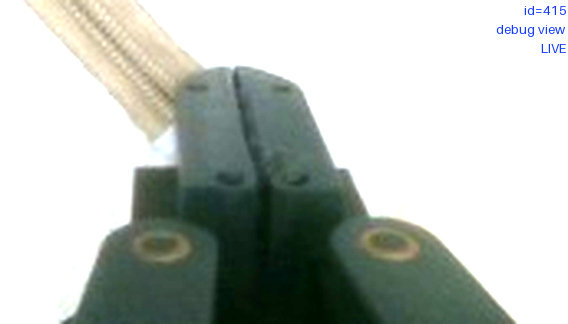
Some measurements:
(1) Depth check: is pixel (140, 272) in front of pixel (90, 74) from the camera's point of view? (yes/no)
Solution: yes
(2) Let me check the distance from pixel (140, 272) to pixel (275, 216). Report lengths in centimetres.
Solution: 1.5cm
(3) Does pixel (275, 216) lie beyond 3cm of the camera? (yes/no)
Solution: yes
